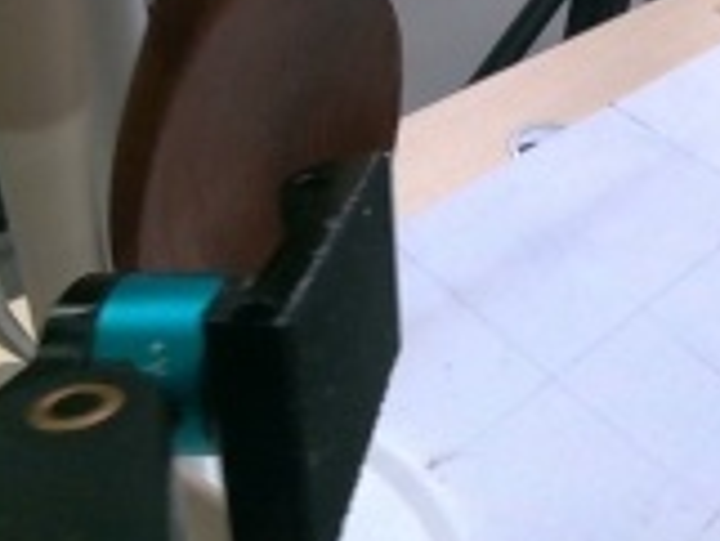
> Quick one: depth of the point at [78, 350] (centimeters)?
8.1
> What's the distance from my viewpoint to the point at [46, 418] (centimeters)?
7.0
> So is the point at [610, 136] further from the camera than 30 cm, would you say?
yes
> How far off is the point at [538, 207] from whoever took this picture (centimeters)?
56.4
